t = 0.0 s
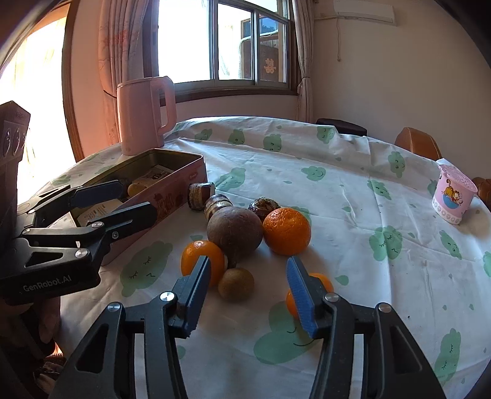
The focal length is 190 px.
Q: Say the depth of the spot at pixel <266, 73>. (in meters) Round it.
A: 1.7 metres
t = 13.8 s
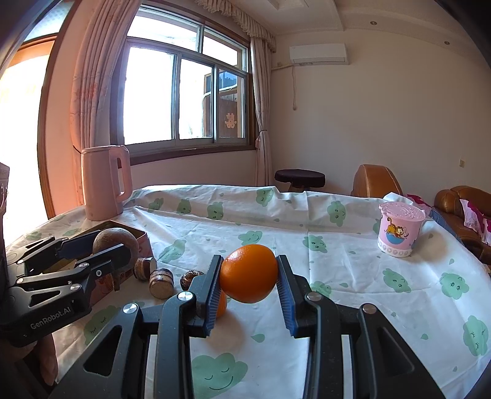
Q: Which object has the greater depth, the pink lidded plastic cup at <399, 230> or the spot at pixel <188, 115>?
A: The spot at pixel <188, 115>
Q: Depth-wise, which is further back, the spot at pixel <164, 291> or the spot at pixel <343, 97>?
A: The spot at pixel <343, 97>
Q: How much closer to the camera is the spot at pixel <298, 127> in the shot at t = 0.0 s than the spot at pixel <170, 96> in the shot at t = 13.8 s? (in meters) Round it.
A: 0.9 metres
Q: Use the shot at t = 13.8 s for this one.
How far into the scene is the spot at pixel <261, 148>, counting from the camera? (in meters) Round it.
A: 2.3 metres
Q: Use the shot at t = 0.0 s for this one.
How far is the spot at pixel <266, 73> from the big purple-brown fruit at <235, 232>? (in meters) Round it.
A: 2.2 metres
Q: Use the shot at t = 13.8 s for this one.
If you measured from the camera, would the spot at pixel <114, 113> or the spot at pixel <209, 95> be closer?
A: The spot at pixel <114, 113>
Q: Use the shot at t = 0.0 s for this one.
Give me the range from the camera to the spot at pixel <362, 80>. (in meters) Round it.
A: 1.5 metres
